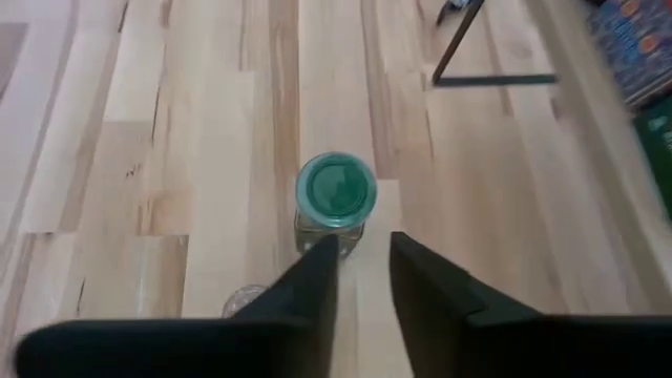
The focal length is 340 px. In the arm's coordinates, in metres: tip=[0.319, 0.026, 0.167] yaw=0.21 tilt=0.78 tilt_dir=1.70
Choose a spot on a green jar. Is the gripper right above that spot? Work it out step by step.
Green jar: pixel (334, 196)
Going straight down, the gripper lands at: (329, 303)
Offset right in the image ≈ -0.005 m
Offset up in the image ≈ 0.045 m
Image right, in the arm's axes = (cos(yaw), sin(yaw)) = (cos(0.21), sin(0.21)) = (0.978, 0.208)
Image up, in the arm's axes = (-sin(yaw), cos(yaw)) = (-0.208, 0.978)
Move = offset right × image right + offset up × image up = -0.005 × (0.978, 0.208) + 0.045 × (-0.208, 0.978) = (-0.014, 0.043) m
New position = tip + move = (0.319, 0.026) + (-0.014, 0.043) = (0.305, 0.069) m
Distance to move = √((-0.014)² + 0.043²) = 0.045 m
Lined up (within 0.02 m)? 0.045 ≥ 0.02, so no
